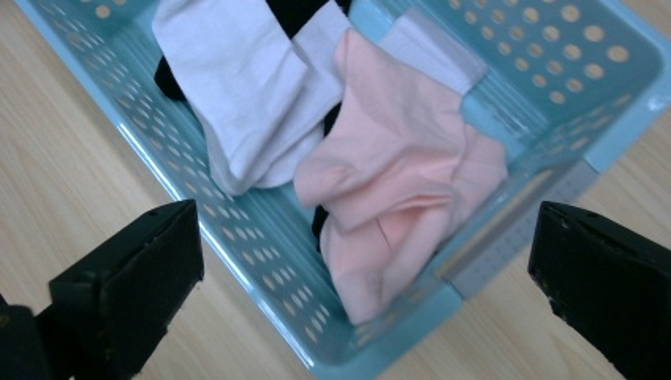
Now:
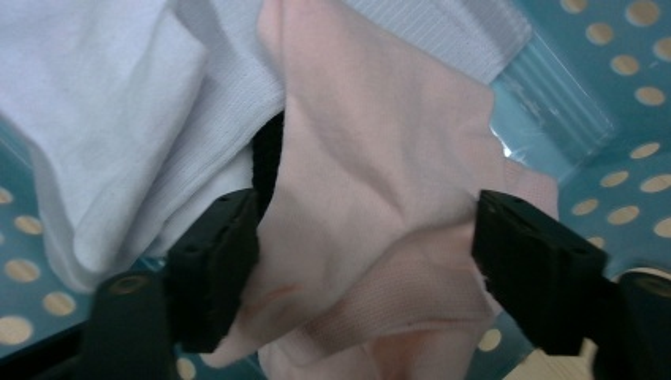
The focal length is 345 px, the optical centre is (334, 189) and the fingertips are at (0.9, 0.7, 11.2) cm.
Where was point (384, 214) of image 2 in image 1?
[393, 139]
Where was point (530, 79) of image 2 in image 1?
[490, 94]
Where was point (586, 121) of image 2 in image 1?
[530, 119]
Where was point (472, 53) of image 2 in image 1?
[452, 78]
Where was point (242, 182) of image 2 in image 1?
[316, 144]
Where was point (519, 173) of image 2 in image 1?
[476, 135]
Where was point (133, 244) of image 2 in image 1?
[254, 172]
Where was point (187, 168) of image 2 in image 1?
[287, 133]
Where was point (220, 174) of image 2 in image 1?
[305, 138]
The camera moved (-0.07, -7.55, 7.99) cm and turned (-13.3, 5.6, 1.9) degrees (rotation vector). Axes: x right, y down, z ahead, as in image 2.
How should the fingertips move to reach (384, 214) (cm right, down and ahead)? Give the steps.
Same point in image 1: (393, 139)
Lens distortion: small
Without the rotation = (393, 139) rotated by (13.3, -5.6, -1.9) degrees = (358, 52)
Disparity in y = 52 - 214 = -162 px
Pixels from centre = 52 - 189 = -137 px
Depth = (focal length * move down - pixels from centre * move ahead) / disparity = (345 * (-7.55) - (-137) * 7.99) / (-162) = (-2604.75 - (-1094.63)) / (-162) = -1510.12 / (-162) = 9.3 cm
Right of the camera = (x - centre x) * depth / focal length = (384 - 334) * 9.3 / 345 = 1.3 cm
Down from the camera = (y - centre y) * depth / focal length = (214 - 189) * 9.3 / 345 = 0.7 cm
Offset = (right, down, depth) - fingertips = (1.3, 0.7, 9.3) - (0.9, 0.7, 11.2) = (0.4, 0.0, -1.9) cm
Between the fingers? yes
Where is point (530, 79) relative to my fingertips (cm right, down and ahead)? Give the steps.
Same point in image 1: (490, 94)
Lens distortion: small
Without the rotation = (490, 94) rotated by (13.3, -5.6, -1.9) degrees = (459, 1)
Disparity in y = 1 - 79 = -78 px
Pixels from centre = 1 - 189 = -188 px
Depth = (focal length * move down - pixels from centre * move ahead) / disparity = (345 * (-7.55) - (-188) * 7.99) / (-78) = (-2604.75 - (-1502.12)) / (-78) = -1102.63 / (-78) = 14.1 cm
Right of the camera = (x - centre x) * depth / focal length = (530 - 334) * 14.1 / 345 = 8.0 cm
Down from the camera = (y - centre y) * depth / focal length = (79 - 189) * 14.1 / 345 = -4.5 cm
Offset = (right, down, depth) - fingertips = (8.0, -4.5, 14.1) - (0.9, 0.7, 11.2) = (7.1, -5.2, 2.9) cm
Between the fingers? no
